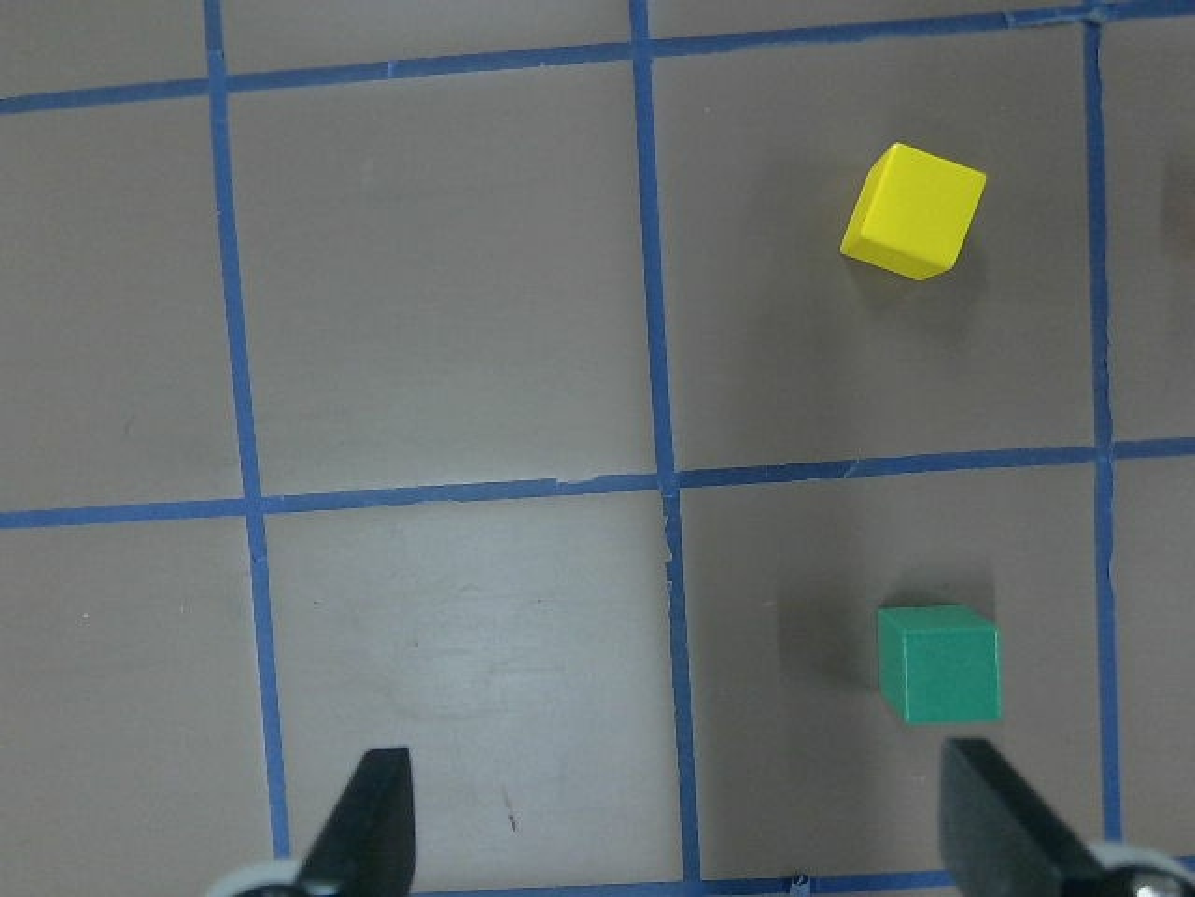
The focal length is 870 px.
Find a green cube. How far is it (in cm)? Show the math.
Position in the image: (940, 653)
Edge pixels: (880, 664), (998, 664)
Size in pixels = 998 - 880 = 118 px
Physical size: about 5.9 cm
Distance = focal length * physical size / size in pixels = 870 * 5.9 / 118 = 43.5 cm
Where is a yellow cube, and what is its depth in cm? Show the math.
Position in the image: (919, 200)
Edge pixels: (892, 272), (934, 156)
Size in pixels = sqrt((934 - 892)^2 + (272 - 156)^2) = 123 px
Physical size: about 6.1 cm
Distance = focal length * physical size / size in pixels = 870 * 6.1 / 123 = 43.1 cm
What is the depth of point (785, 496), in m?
0.484
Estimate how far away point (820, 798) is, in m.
0.493
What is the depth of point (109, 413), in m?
0.496
